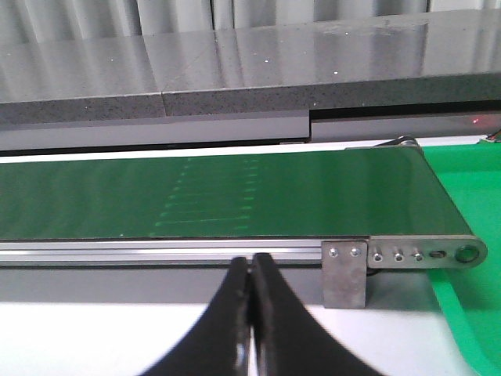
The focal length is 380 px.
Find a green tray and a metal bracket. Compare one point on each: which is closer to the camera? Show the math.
Green tray: pixel (466, 168), depth ≈ 46.5 cm
Metal bracket: pixel (343, 256), depth ≈ 28.8 cm
Depths: 28.8 < 46.5
Closer: metal bracket
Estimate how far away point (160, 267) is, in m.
0.359
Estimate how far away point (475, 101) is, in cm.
54.5
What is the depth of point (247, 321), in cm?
8.1
